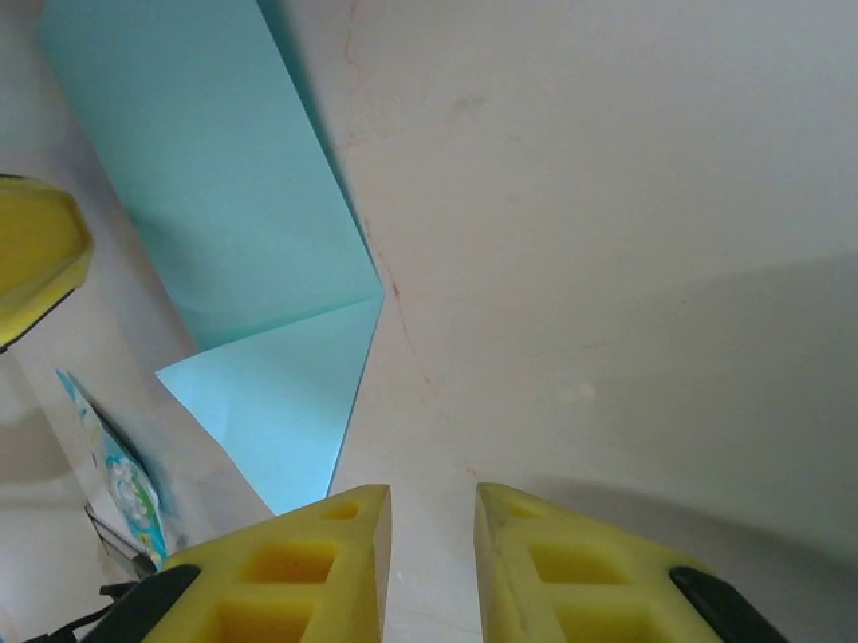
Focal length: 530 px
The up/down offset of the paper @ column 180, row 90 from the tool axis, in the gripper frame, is 64 millimeters up.
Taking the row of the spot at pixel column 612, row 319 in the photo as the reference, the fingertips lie below it.
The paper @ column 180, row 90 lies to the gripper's left.
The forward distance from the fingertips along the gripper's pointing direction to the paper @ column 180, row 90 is 95 millimeters.
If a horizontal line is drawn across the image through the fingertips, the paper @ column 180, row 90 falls above it.
